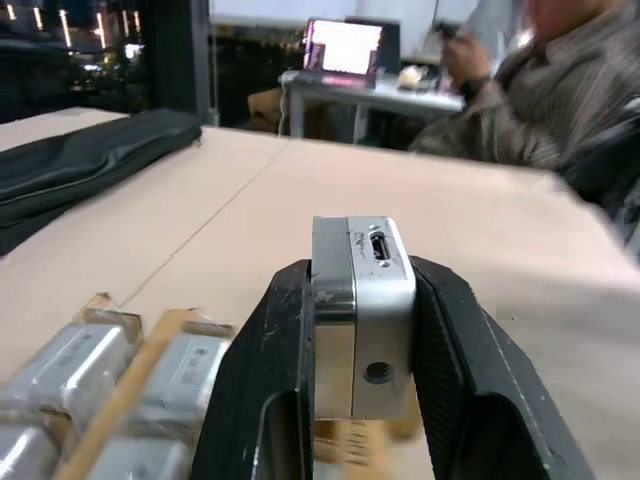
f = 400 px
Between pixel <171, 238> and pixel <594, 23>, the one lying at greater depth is pixel <594, 23>.
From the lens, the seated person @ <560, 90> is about 74 cm away.
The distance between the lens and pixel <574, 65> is 74 cm.
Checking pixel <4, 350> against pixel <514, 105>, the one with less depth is pixel <4, 350>.
